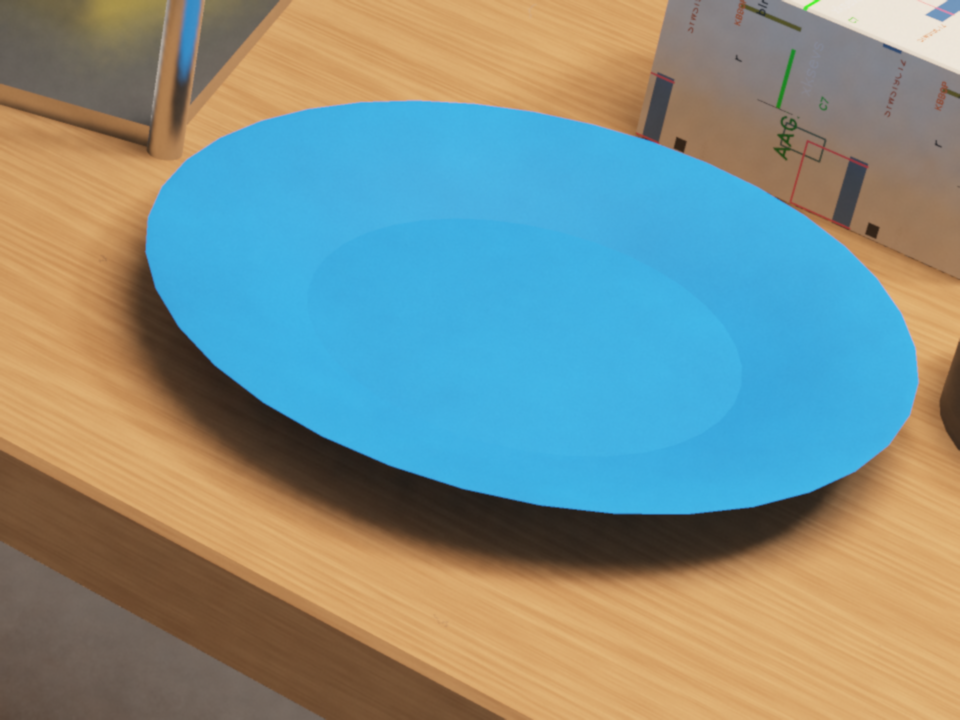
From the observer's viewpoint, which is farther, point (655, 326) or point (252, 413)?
point (655, 326)

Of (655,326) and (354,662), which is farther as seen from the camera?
(655,326)

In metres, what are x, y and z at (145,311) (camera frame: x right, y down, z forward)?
(-0.090, -0.013, 0.710)

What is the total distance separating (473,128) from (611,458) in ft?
0.522

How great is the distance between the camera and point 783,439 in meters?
0.693

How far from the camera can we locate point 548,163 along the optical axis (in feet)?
2.628

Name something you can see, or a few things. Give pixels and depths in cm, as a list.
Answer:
- plate (532, 307): 74.3 cm

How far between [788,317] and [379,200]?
0.124 metres

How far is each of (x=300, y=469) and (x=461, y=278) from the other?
4.33 inches

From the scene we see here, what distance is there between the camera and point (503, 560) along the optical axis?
643 mm

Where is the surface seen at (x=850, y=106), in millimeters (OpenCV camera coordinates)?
(114, -78, 813)

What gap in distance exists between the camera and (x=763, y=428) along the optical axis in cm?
70.1

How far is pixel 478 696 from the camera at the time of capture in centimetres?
59.8

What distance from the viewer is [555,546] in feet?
2.141

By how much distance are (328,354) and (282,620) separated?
10.3 centimetres

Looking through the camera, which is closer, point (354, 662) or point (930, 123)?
point (354, 662)

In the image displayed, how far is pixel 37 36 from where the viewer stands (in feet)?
2.701

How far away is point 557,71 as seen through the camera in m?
0.890
